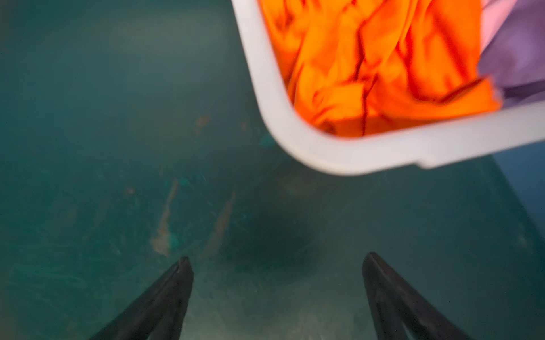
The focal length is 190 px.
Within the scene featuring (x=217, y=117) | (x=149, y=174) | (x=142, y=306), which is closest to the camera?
(x=142, y=306)

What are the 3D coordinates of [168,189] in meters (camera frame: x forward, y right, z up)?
(0.166, -0.092, -0.025)

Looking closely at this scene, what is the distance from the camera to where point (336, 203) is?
0.571 ft

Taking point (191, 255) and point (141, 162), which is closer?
point (191, 255)

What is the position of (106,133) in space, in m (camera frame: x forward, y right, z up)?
(0.179, -0.157, 0.023)

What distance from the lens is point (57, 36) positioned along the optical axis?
0.211m

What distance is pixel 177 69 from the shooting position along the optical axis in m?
0.209

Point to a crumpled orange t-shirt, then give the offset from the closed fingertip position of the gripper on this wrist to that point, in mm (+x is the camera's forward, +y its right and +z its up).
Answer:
(368, 65), offset (66, 81, 125)

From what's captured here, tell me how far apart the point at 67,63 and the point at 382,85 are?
0.312 meters

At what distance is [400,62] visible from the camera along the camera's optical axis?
0.159m

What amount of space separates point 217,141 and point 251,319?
0.140 m

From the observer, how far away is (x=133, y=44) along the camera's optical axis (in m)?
0.215

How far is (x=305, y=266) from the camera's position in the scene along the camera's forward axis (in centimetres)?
15.6

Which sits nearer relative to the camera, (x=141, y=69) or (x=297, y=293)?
(x=297, y=293)

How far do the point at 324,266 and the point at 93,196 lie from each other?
200 mm

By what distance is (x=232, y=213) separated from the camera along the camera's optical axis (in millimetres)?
165

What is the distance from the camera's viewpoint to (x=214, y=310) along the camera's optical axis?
141 mm

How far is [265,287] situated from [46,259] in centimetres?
16.5
